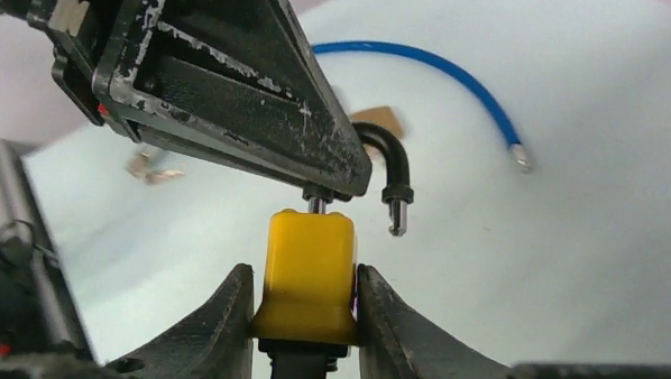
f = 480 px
- Tell me which of the point at x=626, y=223 and the point at x=572, y=72 is more distant from the lens.
- the point at x=572, y=72
- Next: the point at x=623, y=336 or the point at x=604, y=119, which is closer to the camera?
- the point at x=623, y=336
- Camera distance of the point at x=37, y=38? Roughly is fine.
- 23 in
- hey which is further back, the point at x=387, y=57 or the point at x=444, y=257
- the point at x=387, y=57
- In three-dimensional space, how far apart are the point at x=444, y=257 and the point at x=626, y=223? Roughly is fine.
- 6 in
